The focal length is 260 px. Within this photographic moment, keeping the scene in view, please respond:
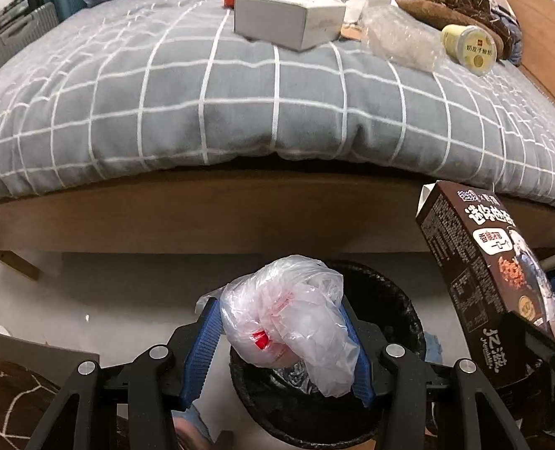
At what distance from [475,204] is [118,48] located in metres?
0.33

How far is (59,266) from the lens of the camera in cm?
57.6

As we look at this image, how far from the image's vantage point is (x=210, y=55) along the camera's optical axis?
15.7 cm

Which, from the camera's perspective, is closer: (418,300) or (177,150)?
(177,150)

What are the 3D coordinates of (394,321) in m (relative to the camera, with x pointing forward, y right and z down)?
(0.355, 0.187, 0.150)

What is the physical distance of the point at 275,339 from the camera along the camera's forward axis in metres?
0.10

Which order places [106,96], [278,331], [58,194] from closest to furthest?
[278,331], [106,96], [58,194]

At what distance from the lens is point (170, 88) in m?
0.15

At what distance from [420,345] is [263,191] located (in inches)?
12.41

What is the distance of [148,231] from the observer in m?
0.30

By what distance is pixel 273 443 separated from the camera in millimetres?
418

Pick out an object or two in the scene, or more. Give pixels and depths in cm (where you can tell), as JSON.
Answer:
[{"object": "round yellow cup", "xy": [470, 48]}, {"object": "white box", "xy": [286, 18]}, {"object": "clear plastic bottle", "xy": [398, 39]}, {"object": "grey checked cover", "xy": [235, 106], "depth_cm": 15.4}, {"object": "black trash bin", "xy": [398, 302], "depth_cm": 34.9}, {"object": "crumpled clear plastic bag", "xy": [294, 326]}]

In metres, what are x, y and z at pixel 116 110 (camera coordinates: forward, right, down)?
(0.152, -0.121, -0.089)

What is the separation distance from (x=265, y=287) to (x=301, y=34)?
17.7 centimetres

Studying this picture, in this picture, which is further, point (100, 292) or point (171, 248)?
point (100, 292)

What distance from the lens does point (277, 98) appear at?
15.4 cm

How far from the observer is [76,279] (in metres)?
0.56

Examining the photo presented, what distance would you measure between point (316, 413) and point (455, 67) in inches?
22.36
